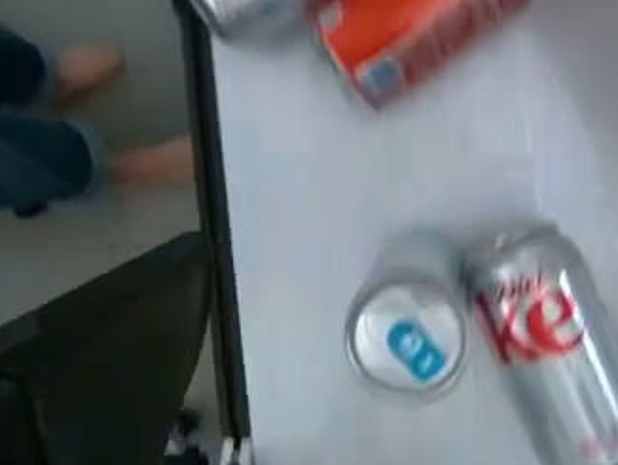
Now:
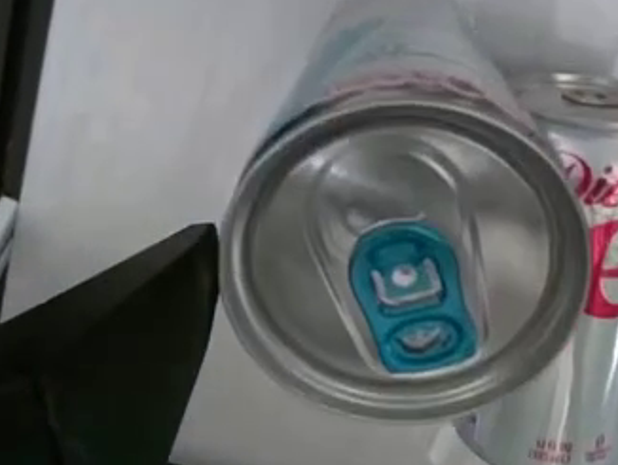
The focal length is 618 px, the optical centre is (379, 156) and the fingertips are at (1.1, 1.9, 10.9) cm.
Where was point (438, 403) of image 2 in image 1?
[441, 391]
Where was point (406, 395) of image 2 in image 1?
[430, 392]
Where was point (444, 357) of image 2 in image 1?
[435, 368]
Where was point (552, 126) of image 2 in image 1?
[489, 267]
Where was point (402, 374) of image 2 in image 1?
[425, 383]
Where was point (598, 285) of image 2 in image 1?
[551, 336]
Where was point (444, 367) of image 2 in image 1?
[437, 375]
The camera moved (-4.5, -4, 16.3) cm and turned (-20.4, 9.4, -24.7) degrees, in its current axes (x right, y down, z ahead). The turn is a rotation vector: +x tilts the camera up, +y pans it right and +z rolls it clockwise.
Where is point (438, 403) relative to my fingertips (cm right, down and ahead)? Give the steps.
Match in image 1: (441, 391)
Lens distortion: small
Corrected for the turn = (441, 391) rotated by (20.4, -9.4, 24.7) degrees = (288, 150)
Parallax in y = 150 - 403 = -253 px
Pixels from centre = 150 - 156 = -6 px
Depth = (focal length * move down - pixels from centre * move ahead) / parallax = (618 * (-4) - (-6) * 16.3) / (-253) = (-2472 - (-97.8)) / (-253) = -2374.2 / (-253) = 9.4 cm
Right of the camera = (x - centre x) * depth / focal length = (438 - 379) * 9.4 / 618 = 0.9 cm
Down from the camera = (y - centre y) * depth / focal length = (403 - 156) * 9.4 / 618 = 3.8 cm
From the fingertips = (right, down, depth) - fingertips = (0.9, 3.8, 9.4) - (1.1, 1.9, 10.9) = (-0.2, 1.9, -1.5) cm
Between the fingers? maybe
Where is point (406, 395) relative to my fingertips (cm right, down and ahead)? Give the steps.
Match in image 1: (430, 392)
Lens distortion: small
Corrected for the turn = (430, 392) rotated by (20.4, -9.4, 24.7) degrees = (278, 147)
Parallax in y = 147 - 395 = -248 px
Pixels from centre = 147 - 156 = -9 px
Depth = (focal length * move down - pixels from centre * move ahead) / parallax = (618 * (-4) - (-9) * 16.3) / (-248) = (-2472 - (-146.7)) / (-248) = -2325.3 / (-248) = 9.4 cm
Right of the camera = (x - centre x) * depth / focal length = (406 - 379) * 9.4 / 618 = 0.4 cm
Down from the camera = (y - centre y) * depth / focal length = (395 - 156) * 9.4 / 618 = 3.6 cm
From the fingertips = (right, down, depth) - fingertips = (0.4, 3.6, 9.4) - (1.1, 1.9, 10.9) = (-0.7, 1.7, -1.5) cm
Between the fingers? maybe
